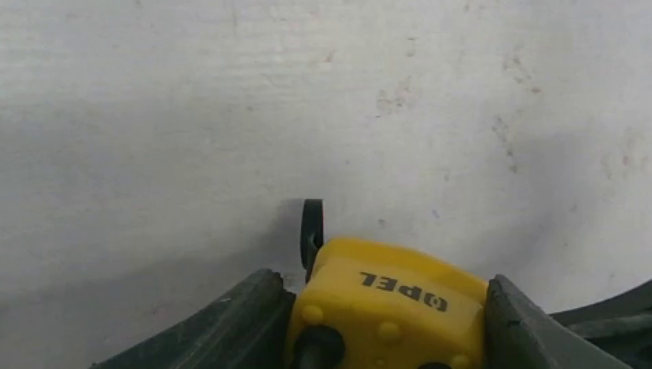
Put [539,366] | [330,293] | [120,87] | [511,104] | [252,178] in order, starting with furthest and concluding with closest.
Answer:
1. [511,104]
2. [252,178]
3. [120,87]
4. [330,293]
5. [539,366]

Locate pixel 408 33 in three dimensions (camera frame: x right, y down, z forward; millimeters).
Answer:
(31, -57, 226)

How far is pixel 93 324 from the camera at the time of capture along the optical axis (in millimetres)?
174

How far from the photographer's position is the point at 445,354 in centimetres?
12.7

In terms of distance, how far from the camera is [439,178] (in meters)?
0.242

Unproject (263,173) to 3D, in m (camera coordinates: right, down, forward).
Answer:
(-0.020, -0.003, 0.198)

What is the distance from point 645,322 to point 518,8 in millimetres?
156

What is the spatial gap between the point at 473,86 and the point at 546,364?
7.09 inches

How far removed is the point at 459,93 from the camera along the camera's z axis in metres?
0.244

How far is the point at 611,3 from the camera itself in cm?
29.8

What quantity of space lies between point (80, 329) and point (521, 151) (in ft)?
0.633

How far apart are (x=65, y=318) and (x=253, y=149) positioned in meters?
0.072

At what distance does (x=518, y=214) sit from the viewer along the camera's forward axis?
0.273 metres

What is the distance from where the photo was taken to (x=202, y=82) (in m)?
0.185

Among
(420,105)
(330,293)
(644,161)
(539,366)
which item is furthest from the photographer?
(644,161)

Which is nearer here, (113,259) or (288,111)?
(113,259)

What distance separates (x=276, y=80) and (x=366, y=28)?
0.135ft

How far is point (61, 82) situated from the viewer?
0.165 metres

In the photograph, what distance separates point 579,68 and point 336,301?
0.711ft

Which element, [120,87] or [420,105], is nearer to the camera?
[120,87]

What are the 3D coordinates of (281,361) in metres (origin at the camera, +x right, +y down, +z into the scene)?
(-0.010, 0.041, 0.138)

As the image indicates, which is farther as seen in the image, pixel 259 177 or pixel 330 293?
pixel 259 177

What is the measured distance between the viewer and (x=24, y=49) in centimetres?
15.9
